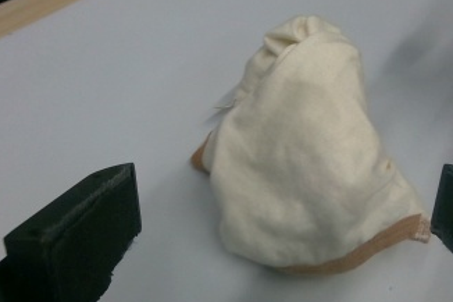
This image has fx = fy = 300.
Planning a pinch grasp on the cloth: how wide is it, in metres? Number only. 0.088
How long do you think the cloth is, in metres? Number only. 0.130
